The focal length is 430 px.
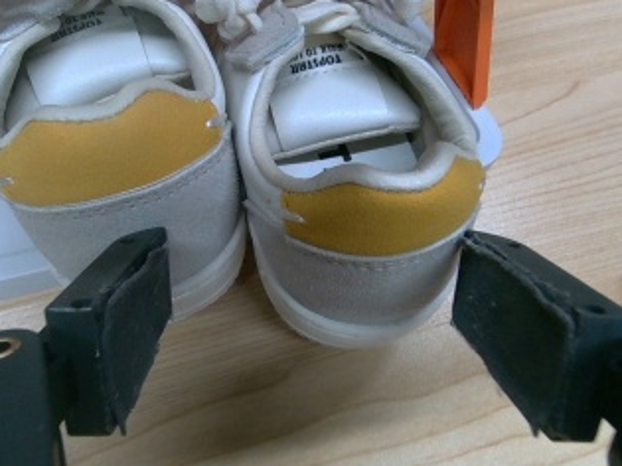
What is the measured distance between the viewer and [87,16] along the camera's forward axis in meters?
0.10

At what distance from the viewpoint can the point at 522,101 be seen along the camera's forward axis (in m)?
0.22

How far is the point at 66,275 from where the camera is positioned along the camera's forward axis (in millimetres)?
93

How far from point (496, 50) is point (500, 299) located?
19.4cm

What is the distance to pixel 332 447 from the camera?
0.13 m

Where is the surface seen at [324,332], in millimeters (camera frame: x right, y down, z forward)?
(3, 27, 118)

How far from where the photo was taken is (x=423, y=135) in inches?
4.06

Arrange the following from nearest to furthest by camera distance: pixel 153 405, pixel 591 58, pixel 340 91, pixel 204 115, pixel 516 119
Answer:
pixel 204 115
pixel 340 91
pixel 153 405
pixel 516 119
pixel 591 58

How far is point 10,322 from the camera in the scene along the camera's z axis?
0.14 metres

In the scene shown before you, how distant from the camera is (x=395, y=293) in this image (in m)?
0.09

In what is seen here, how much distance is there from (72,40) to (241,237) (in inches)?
2.40

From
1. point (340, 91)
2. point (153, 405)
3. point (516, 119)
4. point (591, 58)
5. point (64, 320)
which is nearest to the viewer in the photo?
point (64, 320)

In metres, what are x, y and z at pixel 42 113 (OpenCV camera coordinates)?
(-0.045, -0.020, 0.067)

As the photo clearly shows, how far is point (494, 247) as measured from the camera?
0.09 metres

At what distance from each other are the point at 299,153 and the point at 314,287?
34mm

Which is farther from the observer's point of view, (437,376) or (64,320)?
(437,376)

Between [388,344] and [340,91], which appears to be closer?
[340,91]

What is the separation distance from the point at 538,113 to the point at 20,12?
213mm

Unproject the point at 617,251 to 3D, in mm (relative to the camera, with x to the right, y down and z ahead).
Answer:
(120, 7, 181)

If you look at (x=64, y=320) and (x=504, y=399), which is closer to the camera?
(x=64, y=320)

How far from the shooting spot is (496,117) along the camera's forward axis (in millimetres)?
210

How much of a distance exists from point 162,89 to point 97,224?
0.097 ft

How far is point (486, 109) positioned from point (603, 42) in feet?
0.36
